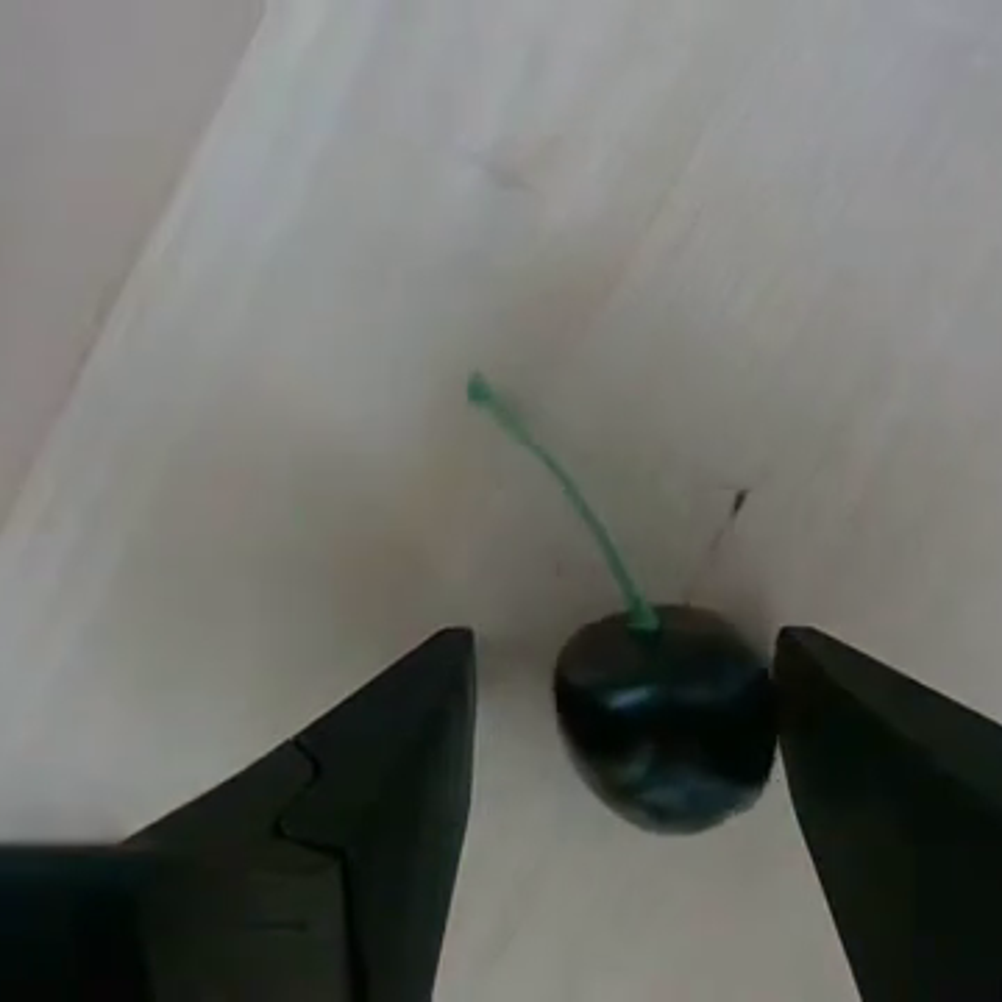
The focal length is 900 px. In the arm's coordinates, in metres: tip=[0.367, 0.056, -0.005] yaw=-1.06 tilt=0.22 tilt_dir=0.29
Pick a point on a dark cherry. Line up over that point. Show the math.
Dark cherry: pixel (663, 691)
Going straight down, the gripper lands at: (603, 666)
Error right in the image ≈ 0.006 m
Error up in the image ≈ 0.000 m
Image right, in the arm's axes = (cos(yaw), sin(yaw)) = (cos(-1.06), sin(-1.06)) = (0.489, -0.872)
Image up, in the arm's axes = (-sin(yaw), cos(yaw)) = (0.872, 0.489)
Move = error right * image right + error up * image up = 0.006 * (0.489, -0.872) + 0.000 * (0.872, 0.489) = (0.003, -0.005) m
Goal = tip + move = (0.367, 0.056) + (0.003, -0.005) = (0.370, 0.051) m
Length of the move = sqrt(0.003^2 + (-0.005)^2) = 0.006 m
Lined up to begin with (within 0.02 m)? 0.006 < 0.02, so yes
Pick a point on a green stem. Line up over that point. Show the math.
Green stem: pixel (485, 399)
Going straight down, the gripper lands at: (603, 666)
Error right in the image ≈ -0.014 m
Error up in the image ≈ 0.033 m
Image right, in the arm's axes = (cos(yaw), sin(yaw)) = (cos(-1.06), sin(-1.06)) = (0.489, -0.872)
Image up, in the arm's axes = (-sin(yaw), cos(yaw)) = (0.872, 0.489)
Move = error right * image right + error up * image up = -0.014 * (0.489, -0.872) + 0.033 * (0.872, 0.489) = (0.022, 0.028) m
Goal = tip + move = (0.367, 0.056) + (0.022, 0.028) = (0.389, 0.084) m
Length of the move = sqrt(0.022^2 + 0.028^2) = 0.036 m
Lined up to begin with (within 0.02 m)? 0.036 >= 0.02, so no
